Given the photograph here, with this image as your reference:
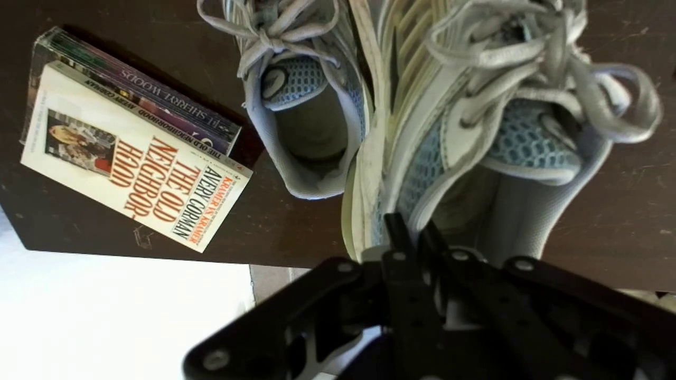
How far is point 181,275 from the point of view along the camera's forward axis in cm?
111.0

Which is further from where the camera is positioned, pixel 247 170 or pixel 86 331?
pixel 86 331

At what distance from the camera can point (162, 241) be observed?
0.465 metres

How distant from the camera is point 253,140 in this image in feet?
1.249

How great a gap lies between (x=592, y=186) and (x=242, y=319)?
396 mm

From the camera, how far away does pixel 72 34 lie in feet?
1.099

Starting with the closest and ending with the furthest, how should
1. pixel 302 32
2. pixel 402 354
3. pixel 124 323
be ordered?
pixel 402 354
pixel 302 32
pixel 124 323

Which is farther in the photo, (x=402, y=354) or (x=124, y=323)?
(x=124, y=323)

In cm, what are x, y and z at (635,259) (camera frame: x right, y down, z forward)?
(32.8, 7.4, 43.1)

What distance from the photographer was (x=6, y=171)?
0.423 meters

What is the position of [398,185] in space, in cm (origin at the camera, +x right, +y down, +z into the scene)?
(2.5, -0.3, 16.3)

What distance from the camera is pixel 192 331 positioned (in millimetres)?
1183

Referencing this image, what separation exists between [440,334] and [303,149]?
25.9cm

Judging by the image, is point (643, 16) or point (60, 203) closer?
point (643, 16)

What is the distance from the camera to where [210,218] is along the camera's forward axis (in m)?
0.378

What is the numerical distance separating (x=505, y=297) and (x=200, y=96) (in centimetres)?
33.3

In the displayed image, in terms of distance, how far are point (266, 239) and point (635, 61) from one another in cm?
38.8

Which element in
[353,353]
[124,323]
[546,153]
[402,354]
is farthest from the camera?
[124,323]

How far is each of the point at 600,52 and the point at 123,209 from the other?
1.456 ft

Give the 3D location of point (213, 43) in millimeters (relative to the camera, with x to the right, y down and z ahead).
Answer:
(-109, -128, 331)

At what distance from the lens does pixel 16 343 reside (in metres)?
0.614

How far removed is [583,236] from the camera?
0.418 meters

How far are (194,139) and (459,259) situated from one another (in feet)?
0.926
